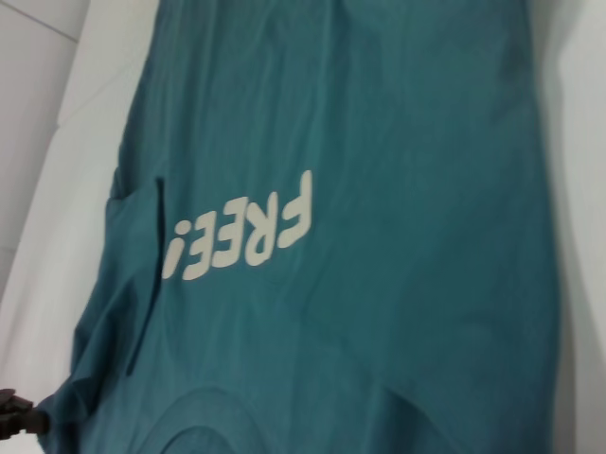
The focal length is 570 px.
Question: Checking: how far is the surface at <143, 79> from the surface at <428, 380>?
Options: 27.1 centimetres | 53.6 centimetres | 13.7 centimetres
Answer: 53.6 centimetres

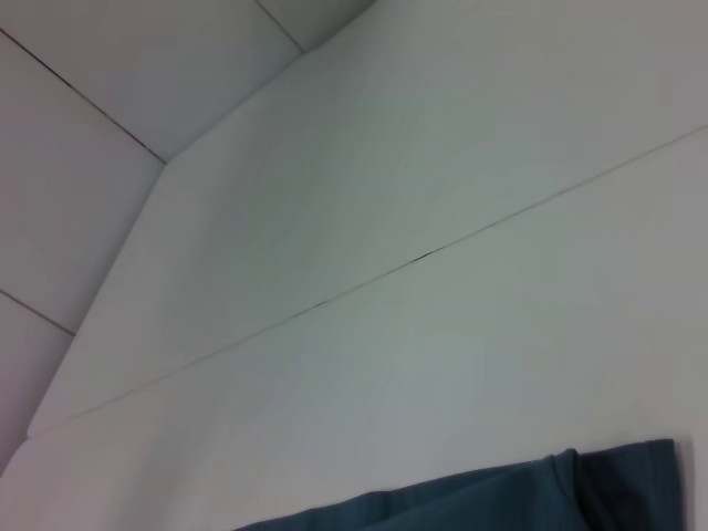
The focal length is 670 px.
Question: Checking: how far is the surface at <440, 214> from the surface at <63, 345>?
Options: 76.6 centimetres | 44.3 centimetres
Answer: 76.6 centimetres

